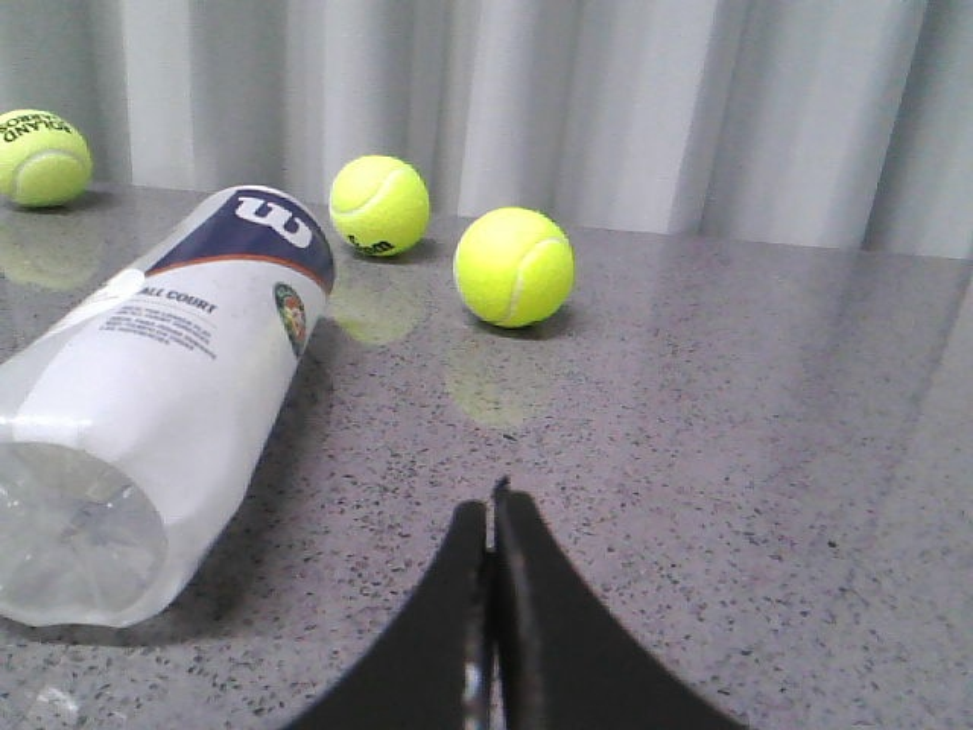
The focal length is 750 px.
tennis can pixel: (160, 403)
